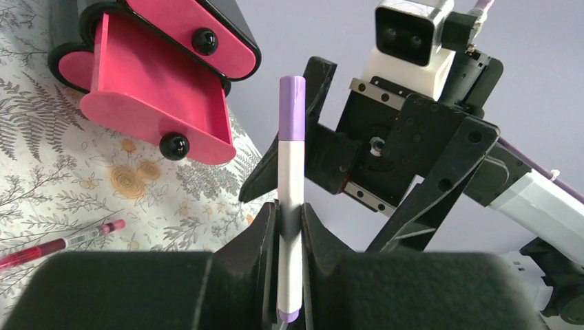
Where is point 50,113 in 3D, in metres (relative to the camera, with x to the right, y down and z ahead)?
(-0.251, -0.056, 0.302)

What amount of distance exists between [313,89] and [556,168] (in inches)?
26.07

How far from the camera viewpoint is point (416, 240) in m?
0.207

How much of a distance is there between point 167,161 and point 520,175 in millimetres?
415

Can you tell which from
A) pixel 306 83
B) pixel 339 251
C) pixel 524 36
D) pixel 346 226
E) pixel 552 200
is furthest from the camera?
pixel 346 226

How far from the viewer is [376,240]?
0.554ft

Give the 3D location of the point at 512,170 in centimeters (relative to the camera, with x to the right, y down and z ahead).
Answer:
(20.9, 0.2, 27.9)

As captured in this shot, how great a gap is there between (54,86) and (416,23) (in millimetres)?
369

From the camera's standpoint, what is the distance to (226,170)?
0.526 meters

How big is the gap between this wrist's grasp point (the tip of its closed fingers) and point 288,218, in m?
0.008

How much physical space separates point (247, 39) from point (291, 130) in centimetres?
28.4

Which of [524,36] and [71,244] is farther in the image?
[524,36]

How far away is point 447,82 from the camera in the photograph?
0.248 meters

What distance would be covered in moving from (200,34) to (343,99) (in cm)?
42.3

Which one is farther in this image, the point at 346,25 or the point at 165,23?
the point at 346,25

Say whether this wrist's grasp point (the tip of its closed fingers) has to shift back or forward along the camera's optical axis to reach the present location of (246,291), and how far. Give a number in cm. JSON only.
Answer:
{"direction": "back", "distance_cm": 9.5}

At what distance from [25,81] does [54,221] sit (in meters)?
0.159

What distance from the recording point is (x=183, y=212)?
380 millimetres

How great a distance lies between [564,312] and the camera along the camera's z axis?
0.359 metres

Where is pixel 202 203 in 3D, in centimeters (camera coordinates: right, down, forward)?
(-13.0, 5.1, 42.1)

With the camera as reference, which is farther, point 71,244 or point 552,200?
point 552,200

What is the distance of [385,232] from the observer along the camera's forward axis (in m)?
0.170

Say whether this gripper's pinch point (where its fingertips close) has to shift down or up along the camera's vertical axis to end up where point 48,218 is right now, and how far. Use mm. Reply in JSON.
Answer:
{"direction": "down", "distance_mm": 24}

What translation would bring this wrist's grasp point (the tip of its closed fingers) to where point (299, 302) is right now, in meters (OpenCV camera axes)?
(0.005, 0.050, 0.001)

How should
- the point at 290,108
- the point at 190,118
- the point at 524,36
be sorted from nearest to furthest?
the point at 290,108 < the point at 190,118 < the point at 524,36

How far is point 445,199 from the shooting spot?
19.2cm

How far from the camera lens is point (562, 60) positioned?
0.564m
